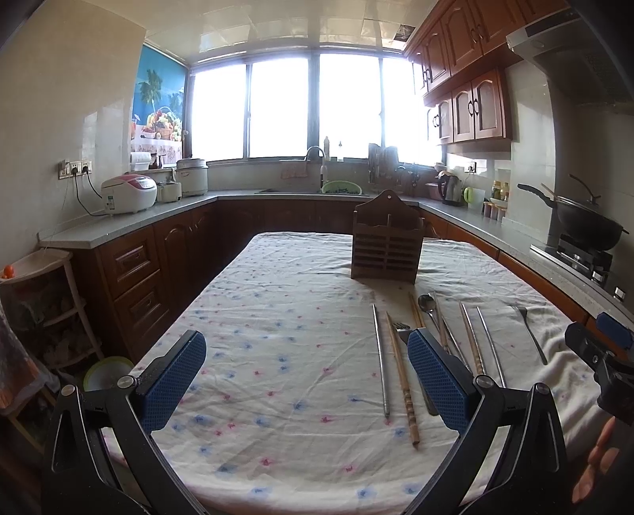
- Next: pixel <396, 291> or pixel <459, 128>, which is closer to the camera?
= pixel <396, 291>
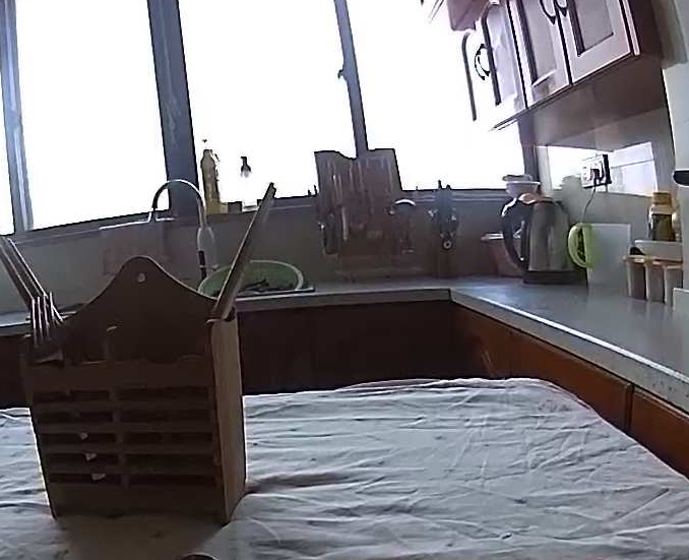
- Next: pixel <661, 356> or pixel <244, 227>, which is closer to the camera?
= pixel <661, 356>
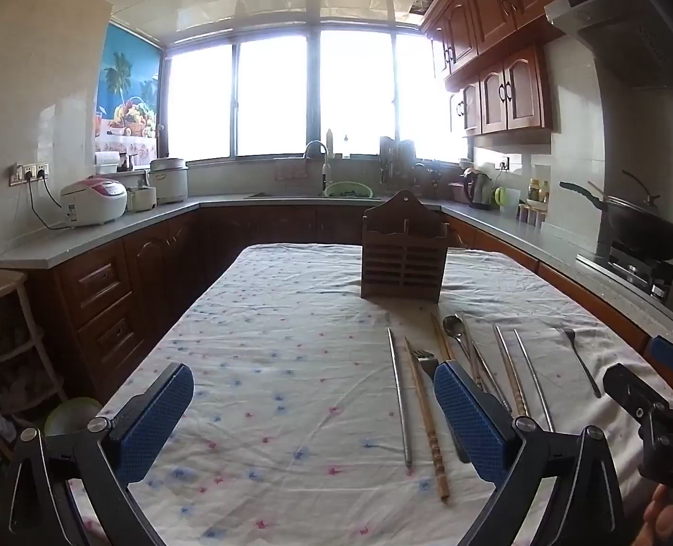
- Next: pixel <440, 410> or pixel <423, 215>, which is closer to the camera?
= pixel <440, 410>
